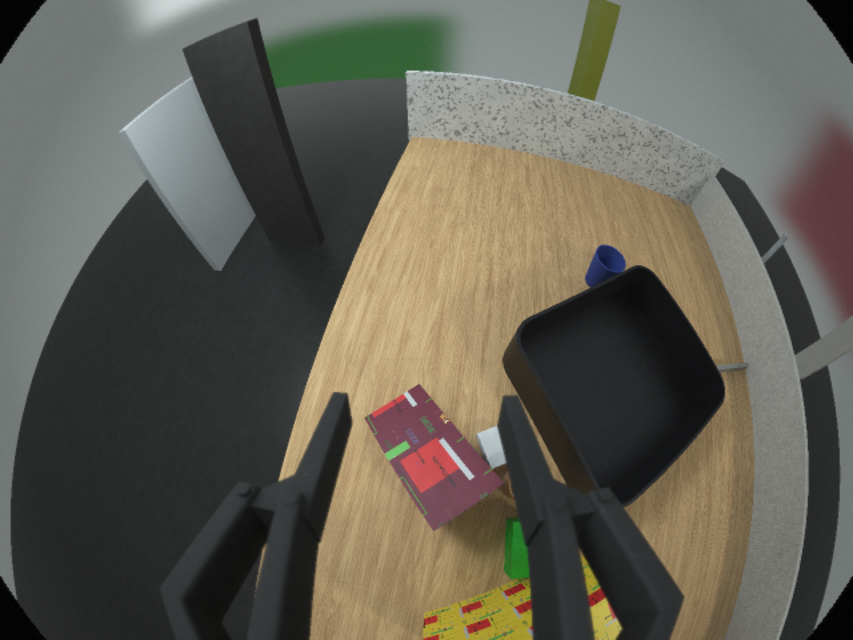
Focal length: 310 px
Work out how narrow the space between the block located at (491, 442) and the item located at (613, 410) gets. ~60 millimeters.
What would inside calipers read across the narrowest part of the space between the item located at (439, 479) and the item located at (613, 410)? ~107 millimeters.
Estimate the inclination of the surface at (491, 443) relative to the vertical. ~89 degrees.
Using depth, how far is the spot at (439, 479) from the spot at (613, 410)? ~330 millimeters.
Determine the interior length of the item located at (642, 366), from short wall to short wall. ~347 millimeters.
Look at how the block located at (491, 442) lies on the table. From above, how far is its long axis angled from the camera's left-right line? ~71 degrees.
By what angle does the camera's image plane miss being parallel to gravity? ~62 degrees.
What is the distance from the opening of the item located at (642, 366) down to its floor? ~86 millimeters.
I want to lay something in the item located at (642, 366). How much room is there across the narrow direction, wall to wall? ~310 millimeters.
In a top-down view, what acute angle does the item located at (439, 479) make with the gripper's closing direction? ~55 degrees.
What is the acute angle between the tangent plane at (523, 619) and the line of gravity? ~0 degrees.
